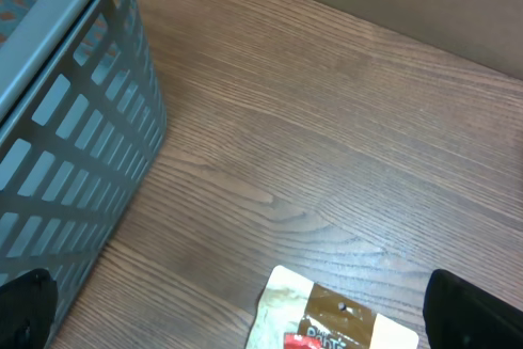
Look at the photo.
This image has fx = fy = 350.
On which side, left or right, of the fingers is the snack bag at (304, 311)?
Right.

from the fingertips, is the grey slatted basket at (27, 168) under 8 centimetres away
Nope.

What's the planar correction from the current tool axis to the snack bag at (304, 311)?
Right by 2.7 inches, then down by 8.3 inches.

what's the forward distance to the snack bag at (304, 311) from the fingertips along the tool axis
7.0 inches.

